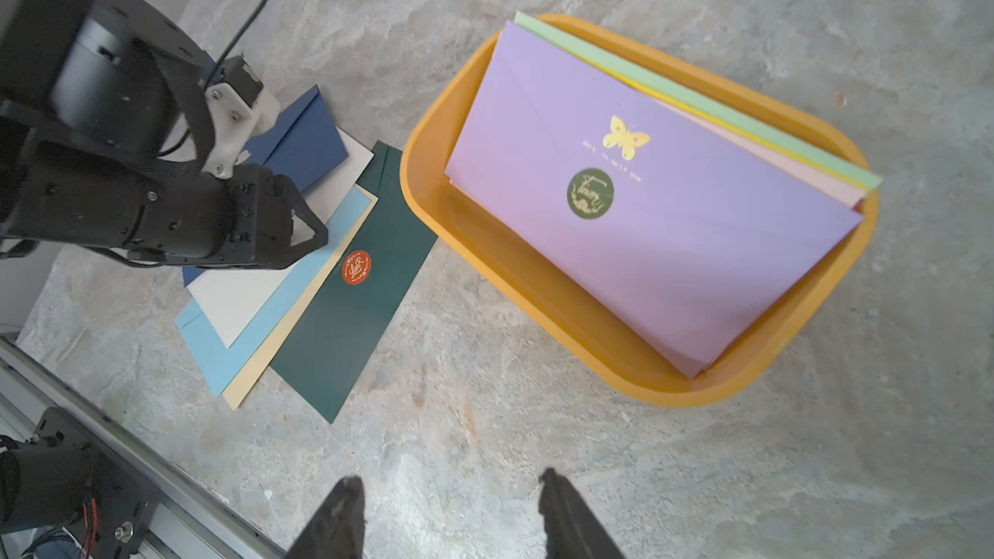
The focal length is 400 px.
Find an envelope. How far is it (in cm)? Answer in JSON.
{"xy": [676, 224], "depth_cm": 21.9}
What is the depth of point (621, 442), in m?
0.250
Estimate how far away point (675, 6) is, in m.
0.325
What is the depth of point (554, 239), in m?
0.266
